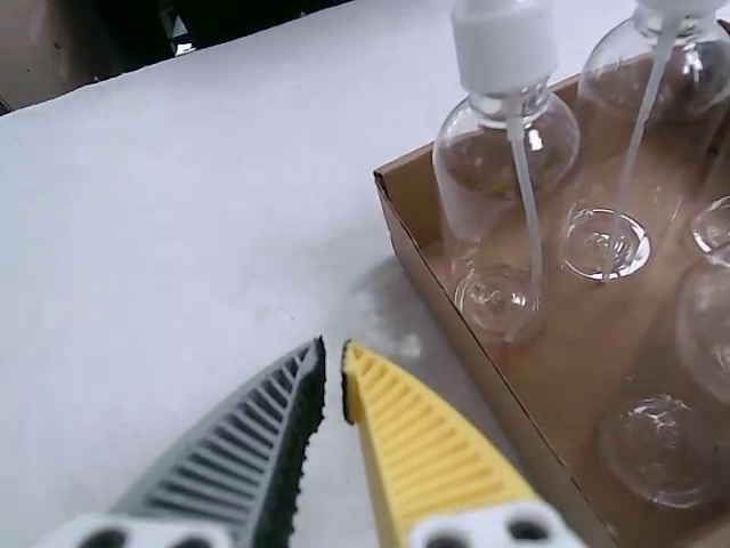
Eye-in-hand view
Let me know the depth of the surface at (47,397). Answer in metres. Use a full sentence. The range from the camera to the surface at (47,397) is 0.232 meters.
The surface at (617,51) is how far from the camera? Answer in metres. Use a full sentence. The estimated depth of the surface at (617,51) from the camera is 0.152 meters.
What distance is the surface at (29,87) from the camera at? Answer in metres. Use a full sentence. The surface at (29,87) sits 1.013 meters from the camera.
From where this photo was taken, how far away is the surface at (650,346)? Answer in metres. Use a full sentence. The surface at (650,346) has a depth from the camera of 0.201 meters.
Tell me the distance from the camera to the surface at (447,295). Answer in metres. Use a full sentence. From where the picture was taken, the surface at (447,295) is about 0.168 meters away.
How far does the surface at (3,273) lie from the point of view of this shot? Answer in metres. Use a full sentence. The surface at (3,273) sits 0.288 meters from the camera.
How far does the surface at (6,383) lie from the point of view of this shot? Answer in metres. Use a full sentence. The distance between the camera and the surface at (6,383) comes out to 0.241 meters.
So how far is the surface at (6,383) from the surface at (3,273)? Answer in metres. Use a full sentence. The Euclidean distance from the surface at (6,383) to the surface at (3,273) measures 0.077 meters.
